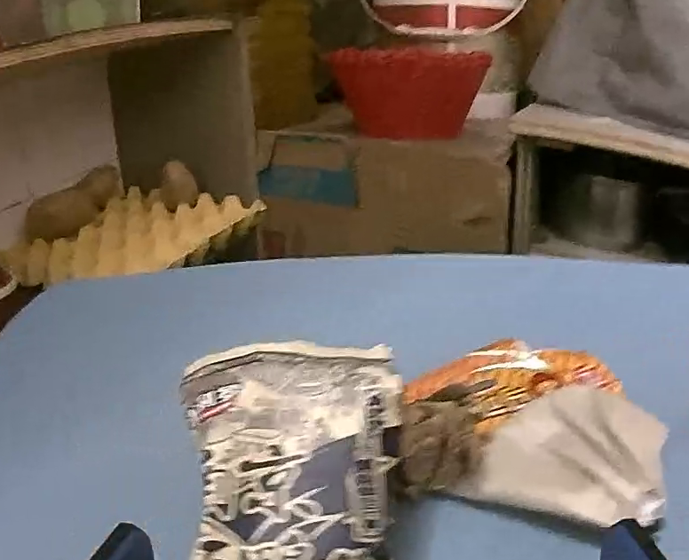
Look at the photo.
Guess how far the point at (542, 6) is from the lens. Measure in cm.
It's about 87.0 cm away.

farther from camera: the point at (3, 222) than the point at (96, 520)? Answer yes or no.
yes

Distance of the point at (472, 3) from the lens (cm)?
Roughly 81.3 cm.

What is the direct line distance between the point at (581, 343) and the point at (472, 3) (cm)?
Around 70.7 cm.

Which is at less depth: the point at (47, 334) or the point at (581, 343)?
The point at (581, 343).

How far is the point at (542, 6) located from the point at (534, 437) (cm)?
Best guess: 90.8 cm.

